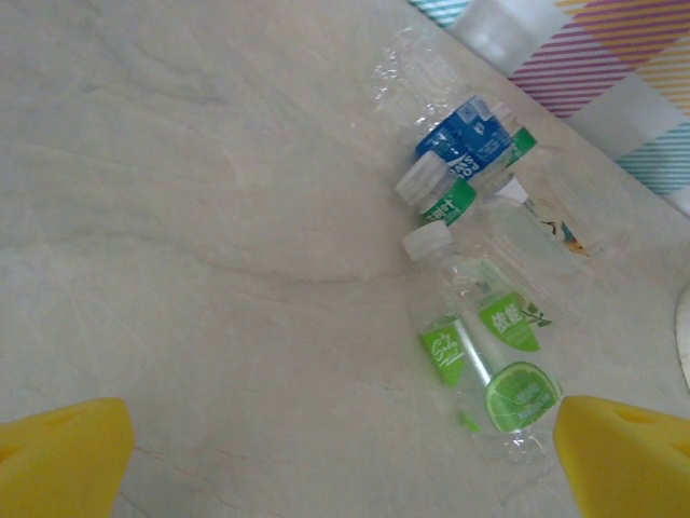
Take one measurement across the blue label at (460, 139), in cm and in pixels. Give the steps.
True size: about 4.6 cm
Edges: (444, 120), (484, 168)
Size in the image = sqrt((484 - 444)^2 + (168 - 120)^2) = 62 px
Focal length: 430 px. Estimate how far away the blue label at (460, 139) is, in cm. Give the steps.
Distance from the camera = focal length * true size / size in the image = 430 * 4.6 / 62 = 31.9 cm
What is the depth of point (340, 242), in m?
0.30
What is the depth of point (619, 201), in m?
0.48
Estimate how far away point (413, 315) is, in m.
0.30
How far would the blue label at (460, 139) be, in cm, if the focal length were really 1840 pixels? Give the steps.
Distance from the camera = focal length * true size / size in the image = 1840 * 4.6 / 62 = 136.5 cm
